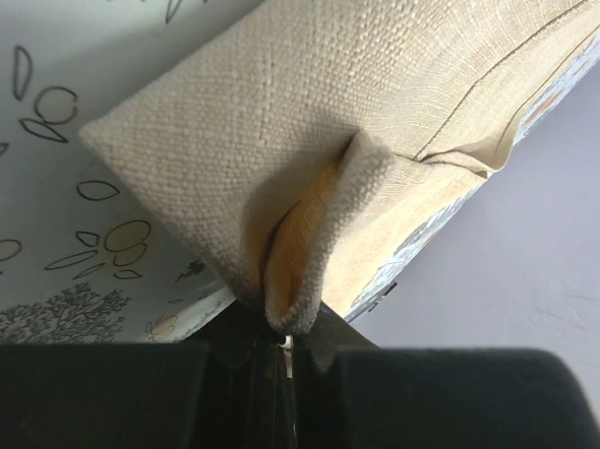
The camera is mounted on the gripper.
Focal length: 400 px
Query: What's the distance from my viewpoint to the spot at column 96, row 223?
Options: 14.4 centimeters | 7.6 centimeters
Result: 7.6 centimeters
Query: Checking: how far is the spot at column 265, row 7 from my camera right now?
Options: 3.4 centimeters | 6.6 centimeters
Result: 6.6 centimeters
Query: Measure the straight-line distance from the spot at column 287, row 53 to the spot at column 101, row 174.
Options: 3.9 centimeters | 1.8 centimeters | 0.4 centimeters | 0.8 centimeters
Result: 3.9 centimeters
